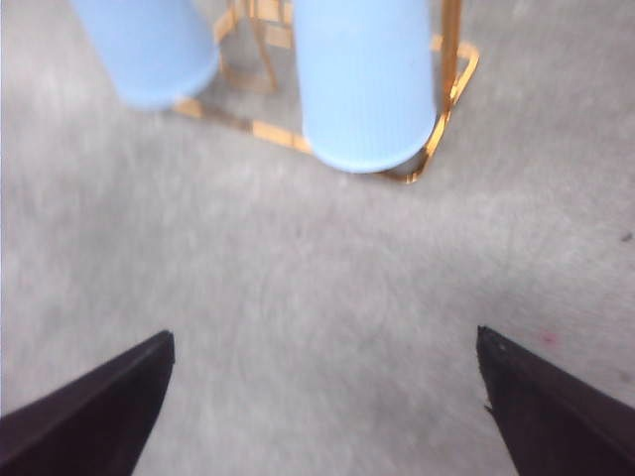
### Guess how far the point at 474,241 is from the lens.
10.7 in

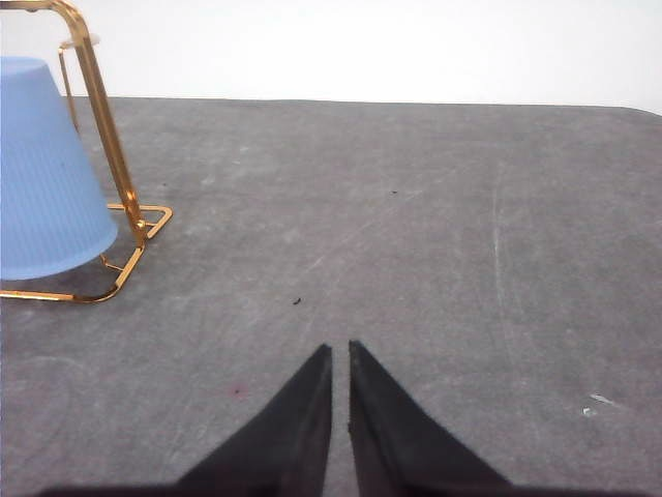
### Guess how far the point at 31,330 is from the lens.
11.4 in

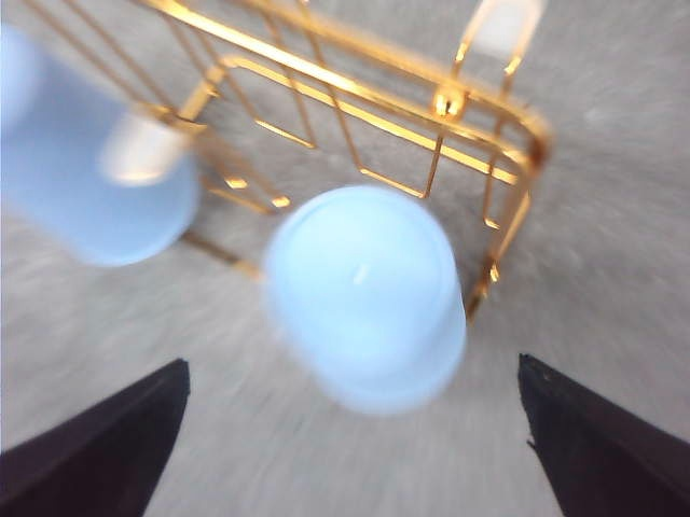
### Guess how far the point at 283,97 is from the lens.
12.9 in

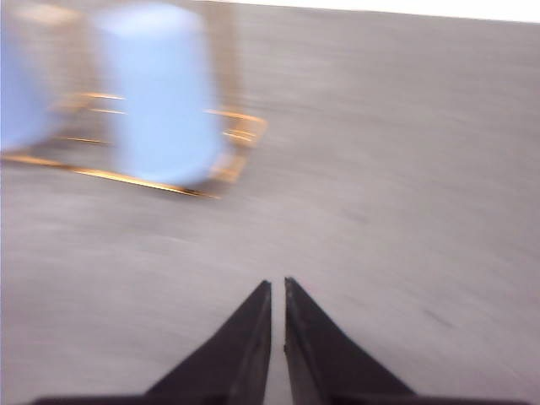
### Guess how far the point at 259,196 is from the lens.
13.1 in

